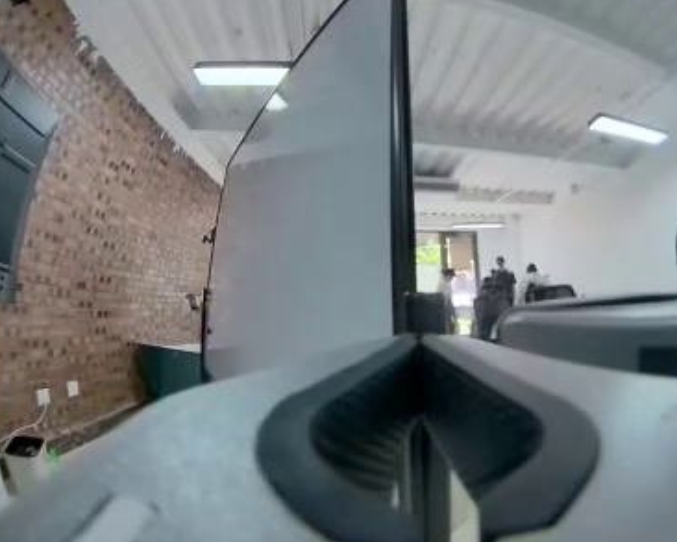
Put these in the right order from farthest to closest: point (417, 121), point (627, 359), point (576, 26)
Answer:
point (417, 121)
point (576, 26)
point (627, 359)

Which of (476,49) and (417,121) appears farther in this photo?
(417,121)

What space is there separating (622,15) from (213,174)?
12.704 ft

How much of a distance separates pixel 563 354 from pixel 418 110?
99.47 inches

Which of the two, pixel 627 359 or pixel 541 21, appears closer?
pixel 627 359

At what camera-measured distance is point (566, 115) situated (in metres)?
1.765

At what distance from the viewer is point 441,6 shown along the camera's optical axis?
1.047m

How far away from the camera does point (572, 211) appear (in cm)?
323.7

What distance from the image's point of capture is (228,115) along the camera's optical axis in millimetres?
2368

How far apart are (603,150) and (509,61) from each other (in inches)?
86.30

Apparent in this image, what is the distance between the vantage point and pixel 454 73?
1569 millimetres

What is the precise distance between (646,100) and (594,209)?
6.376 ft

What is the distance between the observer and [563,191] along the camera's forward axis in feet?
11.268

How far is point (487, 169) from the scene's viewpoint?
9.978 feet

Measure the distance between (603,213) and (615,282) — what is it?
0.966m

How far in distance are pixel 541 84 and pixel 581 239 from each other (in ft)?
9.085

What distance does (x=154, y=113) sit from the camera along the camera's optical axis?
5.853 feet

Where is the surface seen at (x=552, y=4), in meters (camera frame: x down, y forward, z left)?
(-1.450, 0.797, -1.152)

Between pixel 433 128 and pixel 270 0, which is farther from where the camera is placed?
pixel 433 128

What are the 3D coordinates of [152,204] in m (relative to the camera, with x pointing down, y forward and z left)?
(-0.446, 2.034, 1.472)

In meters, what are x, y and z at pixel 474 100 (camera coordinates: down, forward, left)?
(-1.397, 1.840, -1.108)

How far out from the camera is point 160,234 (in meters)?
2.185

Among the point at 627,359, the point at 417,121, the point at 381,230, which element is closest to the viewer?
the point at 627,359
